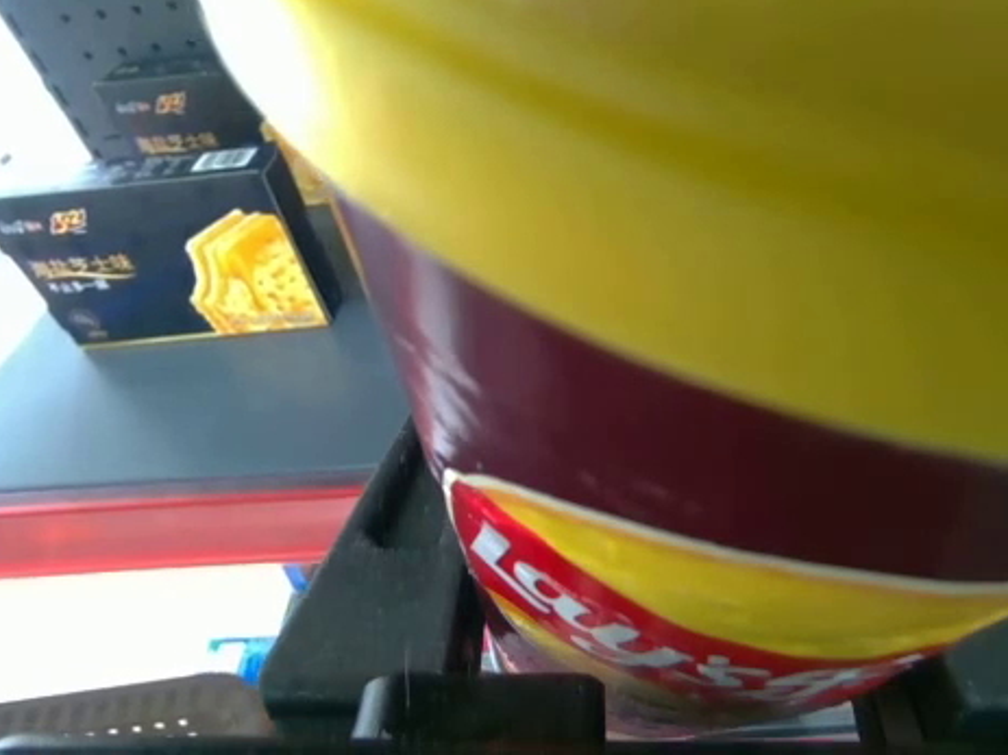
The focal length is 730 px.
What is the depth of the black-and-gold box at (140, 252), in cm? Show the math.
True size ≈ 15.6 cm
Edges: (19, 267), (315, 232)
Size in the image = √((315 - 19)² + (267 - 232)²) = 298 px
Distance = focal length × true size / size in the image = 730 × 15.6 / 298 = 38.2 cm
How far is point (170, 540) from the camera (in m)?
0.356
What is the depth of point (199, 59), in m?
0.451
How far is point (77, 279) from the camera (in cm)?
39.3
